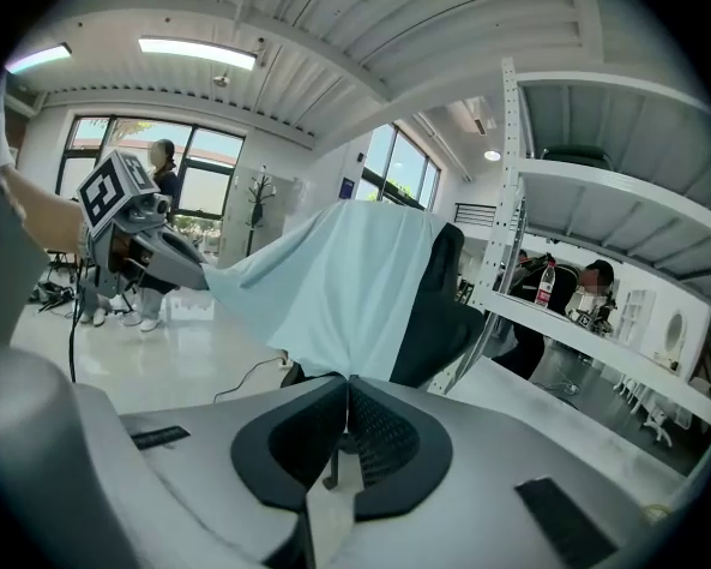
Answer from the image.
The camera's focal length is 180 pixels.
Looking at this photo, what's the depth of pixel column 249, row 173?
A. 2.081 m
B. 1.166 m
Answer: A
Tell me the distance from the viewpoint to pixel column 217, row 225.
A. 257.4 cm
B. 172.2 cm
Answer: A
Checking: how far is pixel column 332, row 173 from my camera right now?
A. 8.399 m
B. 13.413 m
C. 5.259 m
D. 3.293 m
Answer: D
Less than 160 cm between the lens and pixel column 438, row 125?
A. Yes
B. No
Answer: B
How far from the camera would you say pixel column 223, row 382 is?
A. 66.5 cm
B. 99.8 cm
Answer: B
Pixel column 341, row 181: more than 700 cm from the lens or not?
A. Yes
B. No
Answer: B
